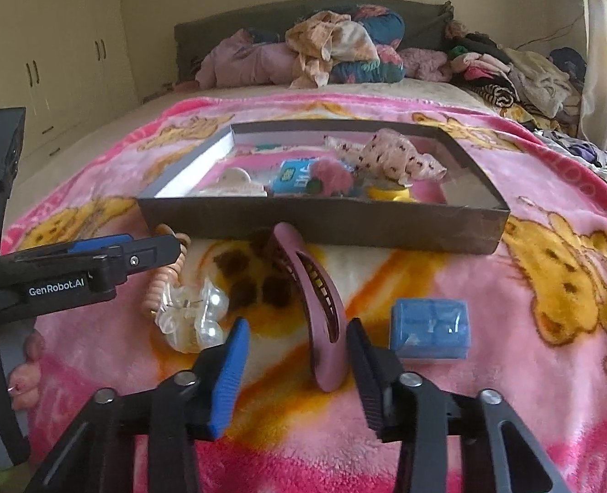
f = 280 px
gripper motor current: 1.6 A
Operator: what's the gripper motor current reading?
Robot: 1.6 A
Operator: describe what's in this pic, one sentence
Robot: Gripper jaws face a mauve hair clip, a coiled hair tie, a clear clip and a small blue block, with a shallow open box of accessories behind them and a pile of clothes in the background.
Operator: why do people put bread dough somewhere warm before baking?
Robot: Warmth helps the yeast work faster, so the dough rises.
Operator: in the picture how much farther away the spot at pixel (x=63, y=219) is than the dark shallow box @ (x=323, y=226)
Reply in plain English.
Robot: The spot at pixel (x=63, y=219) is farther by 3.8 inches.
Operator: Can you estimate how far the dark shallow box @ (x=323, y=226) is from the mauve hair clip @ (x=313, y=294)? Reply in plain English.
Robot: Looks like 2.6 inches.
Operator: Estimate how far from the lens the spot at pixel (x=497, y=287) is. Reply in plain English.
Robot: I'd say 6.2 inches.
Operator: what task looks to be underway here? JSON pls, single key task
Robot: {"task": "sorting small hair accessories, probably into or out of the open box"}
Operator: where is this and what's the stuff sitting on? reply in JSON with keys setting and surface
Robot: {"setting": "bedroom", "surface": "pink patterned blanket on a bed"}
